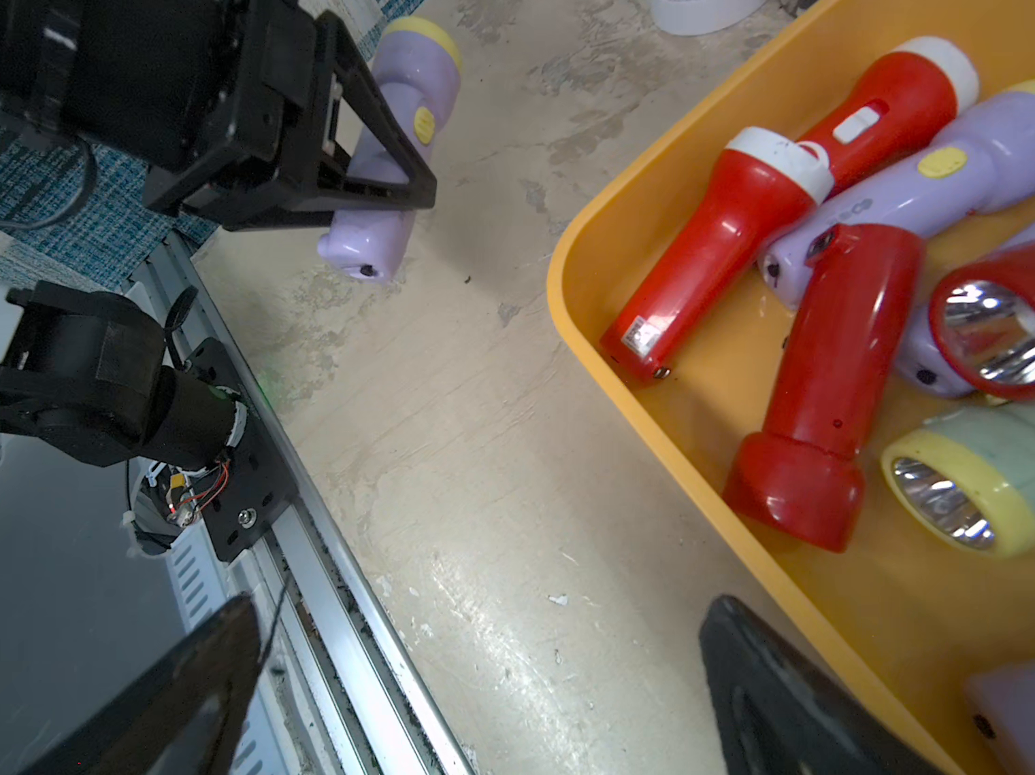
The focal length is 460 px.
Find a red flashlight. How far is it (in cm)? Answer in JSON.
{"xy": [797, 476], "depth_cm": 17.7}
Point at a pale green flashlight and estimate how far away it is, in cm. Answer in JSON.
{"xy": [996, 472], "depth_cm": 15.2}
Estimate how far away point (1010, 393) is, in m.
0.159
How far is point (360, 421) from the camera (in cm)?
33.5
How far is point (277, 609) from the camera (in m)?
0.303
